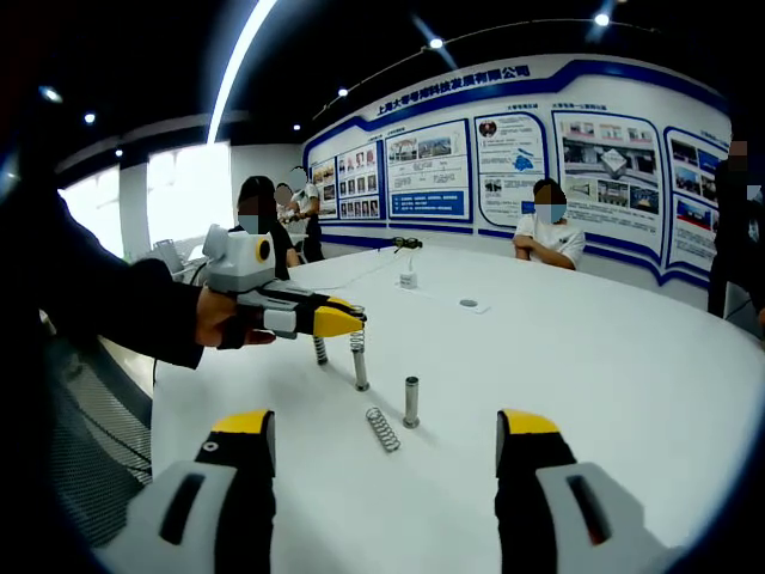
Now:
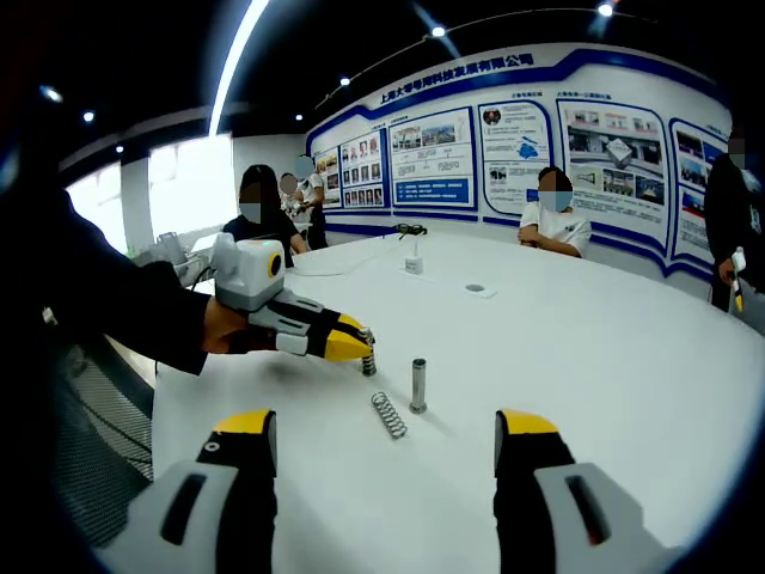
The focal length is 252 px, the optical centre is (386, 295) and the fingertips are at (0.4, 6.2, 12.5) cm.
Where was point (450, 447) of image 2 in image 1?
[443, 460]
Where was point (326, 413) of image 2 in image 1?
[322, 426]
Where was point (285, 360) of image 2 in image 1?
[280, 373]
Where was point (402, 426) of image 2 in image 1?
[396, 441]
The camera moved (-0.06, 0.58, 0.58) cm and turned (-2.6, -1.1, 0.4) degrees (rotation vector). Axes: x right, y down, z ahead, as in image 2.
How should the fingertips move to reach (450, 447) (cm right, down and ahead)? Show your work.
Same point in image 1: (443, 460)
Lens distortion: too large to triangulate
Depth ≈ 17.7 cm
Right of the camera ≈ 5.3 cm
Down from the camera ≈ 12.6 cm
Offset = (right, down, depth) − fingertips = (5.3, 12.6, 17.7) − (0.4, 6.2, 12.5) = (4.9, 6.4, 5.2) cm
Between the fingers? no
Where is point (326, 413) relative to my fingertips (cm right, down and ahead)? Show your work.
Same point in image 1: (322, 426)
Lens distortion: too large to triangulate
Depth ≈ 22.3 cm
Right of the camera ≈ -5.8 cm
Down from the camera ≈ 11.5 cm
Offset = (right, down, depth) − fingertips = (-5.8, 11.5, 22.3) − (0.4, 6.2, 12.5) = (-6.2, 5.3, 9.8) cm
Between the fingers? no
